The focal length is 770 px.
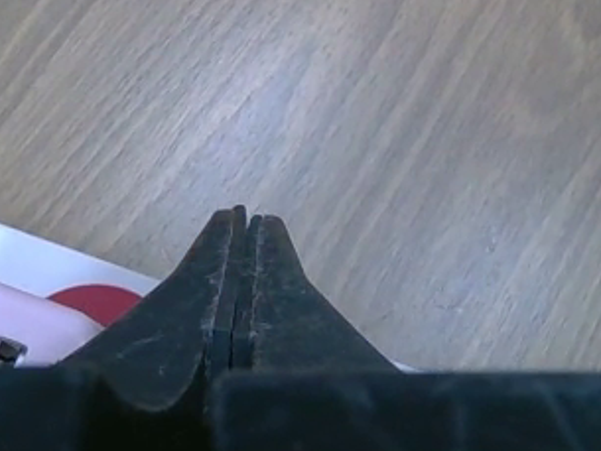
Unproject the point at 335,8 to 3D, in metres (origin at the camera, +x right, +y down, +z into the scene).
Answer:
(0.010, -0.064, 0.223)

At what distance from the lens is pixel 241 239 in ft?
0.428

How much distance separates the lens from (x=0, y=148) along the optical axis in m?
0.197

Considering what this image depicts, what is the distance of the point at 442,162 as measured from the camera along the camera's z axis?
222mm

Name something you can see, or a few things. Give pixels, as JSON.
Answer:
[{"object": "bare red outlet", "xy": [107, 302]}]

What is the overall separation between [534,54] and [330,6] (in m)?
0.065

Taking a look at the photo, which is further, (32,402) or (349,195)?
(349,195)

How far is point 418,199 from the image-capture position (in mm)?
219

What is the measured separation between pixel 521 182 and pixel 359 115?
0.051m

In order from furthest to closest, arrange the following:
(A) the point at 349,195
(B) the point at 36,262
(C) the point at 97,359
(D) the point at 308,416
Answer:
1. (A) the point at 349,195
2. (B) the point at 36,262
3. (C) the point at 97,359
4. (D) the point at 308,416

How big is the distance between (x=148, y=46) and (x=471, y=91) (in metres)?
0.095

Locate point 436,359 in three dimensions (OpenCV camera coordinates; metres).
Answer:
(0.036, 0.035, 0.212)

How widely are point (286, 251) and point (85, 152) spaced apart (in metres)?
0.098

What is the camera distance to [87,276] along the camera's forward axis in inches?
7.69

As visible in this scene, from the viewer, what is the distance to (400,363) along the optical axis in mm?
208

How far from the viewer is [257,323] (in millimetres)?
93

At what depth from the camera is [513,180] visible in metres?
0.226

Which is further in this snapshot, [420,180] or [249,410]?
[420,180]
